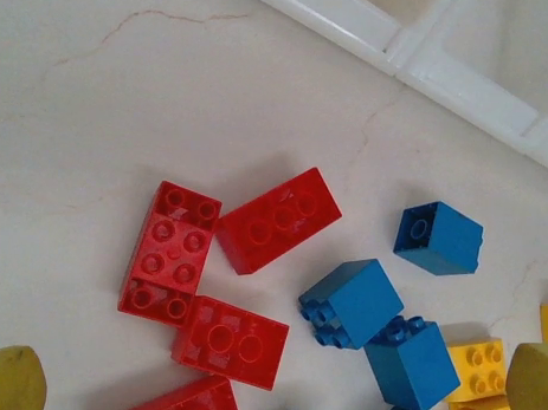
**How much extra distance from the camera does the point at [497, 166] have compared with the tray located at [399, 36]?**
It's 75 mm farther away.

**What is the depth value of the point at [28, 173]?**
Approximately 213 mm.

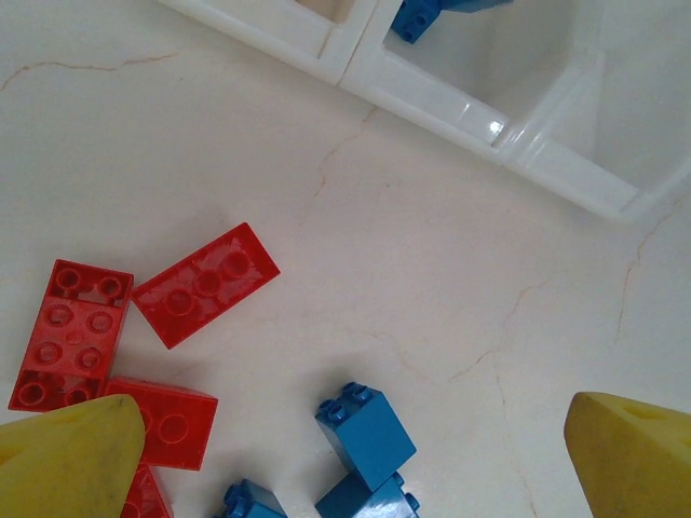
**How much extra distance from the camera does the point at [496, 128] have compared with the point at [586, 490]?**
It's 175 mm farther away.

**What is the depth value of the long red brick located at [204, 284]?**
Approximately 203 mm.

